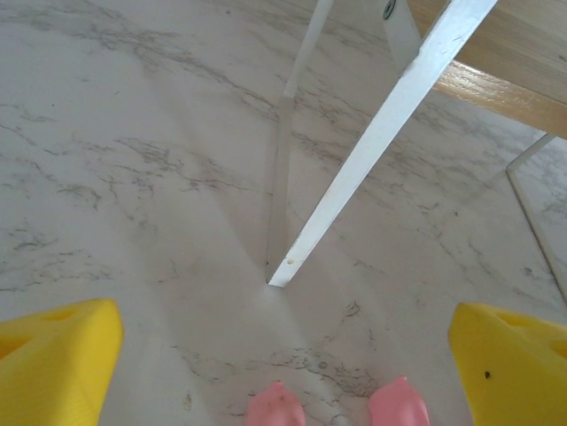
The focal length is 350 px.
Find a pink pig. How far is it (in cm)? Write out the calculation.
Position in the image: (276, 410)
Edge pixels: (249, 403), (299, 403)
Apparent span = 299 - 249 = 50 px
Physical span ≈ 2.4 cm
Distance = focal length * physical span / apparent span = 350 * 2.4 / 50 = 16.8 cm
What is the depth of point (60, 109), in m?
0.25
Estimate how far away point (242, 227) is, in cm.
24.2
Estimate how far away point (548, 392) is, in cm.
6.1
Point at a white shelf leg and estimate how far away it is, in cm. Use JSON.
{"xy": [372, 151], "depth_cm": 13.2}
